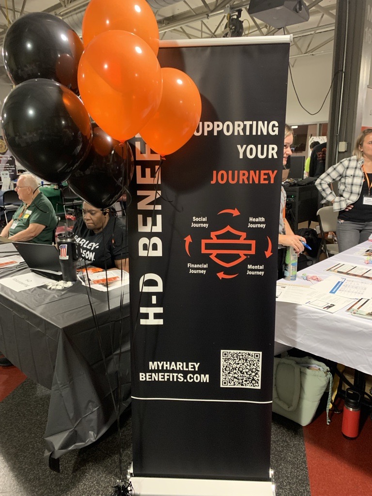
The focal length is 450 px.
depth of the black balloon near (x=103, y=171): 159.2 cm
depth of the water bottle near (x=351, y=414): 220.0 cm
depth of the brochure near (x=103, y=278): 235.3 cm
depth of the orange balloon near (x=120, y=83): 134.7 cm
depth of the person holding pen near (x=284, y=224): 267.5 cm
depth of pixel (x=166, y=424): 188.7 cm
